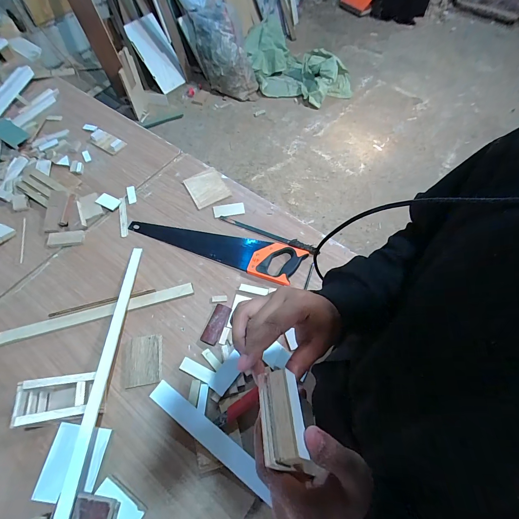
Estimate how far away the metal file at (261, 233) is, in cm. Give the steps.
Edge pixels: (221, 216), (314, 250)
Real span ≈ 29.3 cm
Span in pixels = √((314 - 221)² + (250 - 216)²) = 99 px
Focal length ≈ 280 px
Distance from the camera = focal length · real span / span in pixels = 280 · 29.3 / 99 = 82.9 cm
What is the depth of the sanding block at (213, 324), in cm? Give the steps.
Edge pixels: (226, 305), (207, 344)
Real span ≈ 10.8 cm
Span in pixels = √((226 - 207)² + (344 - 305)²) = 43 px
Distance from the camera = focal length · real span / span in pixels = 280 · 10.8 / 43 = 70.3 cm
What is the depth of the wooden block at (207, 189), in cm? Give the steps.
Edge pixels: (190, 196), (223, 180)
Real span ≈ 12.0 cm
Span in pixels = √((223 - 190)² + (196 - 180)²) = 37 px
Distance from the camera = focal length · real span / span in pixels = 280 · 12.0 / 37 = 90.8 cm
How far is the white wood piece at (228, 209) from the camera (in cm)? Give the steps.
Edge pixels: (213, 212), (244, 207)
Real span ≈ 10.0 cm
Span in pixels = √((244 - 213)² + (212 - 207)²) = 31 px
Distance from the camera = focal length · real span / span in pixels = 280 · 10.0 / 31 = 90.3 cm
